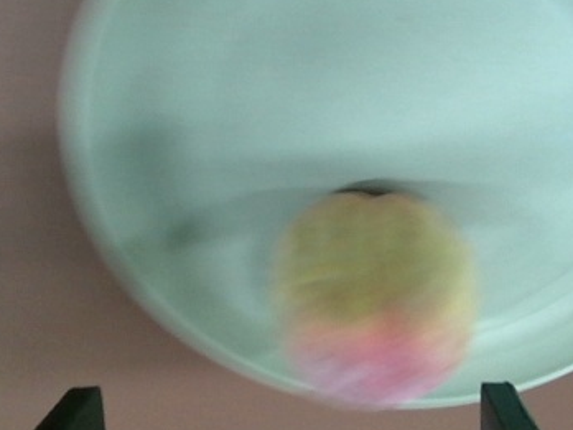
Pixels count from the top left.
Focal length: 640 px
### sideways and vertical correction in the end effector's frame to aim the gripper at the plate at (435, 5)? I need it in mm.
right by 45, up by 106

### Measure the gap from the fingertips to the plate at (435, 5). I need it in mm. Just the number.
129

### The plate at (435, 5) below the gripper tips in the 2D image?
no

